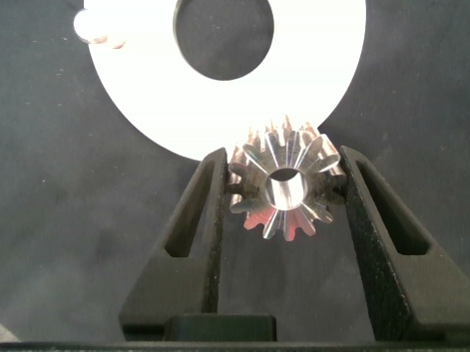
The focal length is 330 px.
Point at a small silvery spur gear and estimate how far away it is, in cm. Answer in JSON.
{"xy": [285, 193], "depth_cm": 11.9}
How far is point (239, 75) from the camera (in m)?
0.170
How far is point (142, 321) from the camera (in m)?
0.064
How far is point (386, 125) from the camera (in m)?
0.172
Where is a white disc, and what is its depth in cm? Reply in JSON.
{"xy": [195, 112], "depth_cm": 17.1}
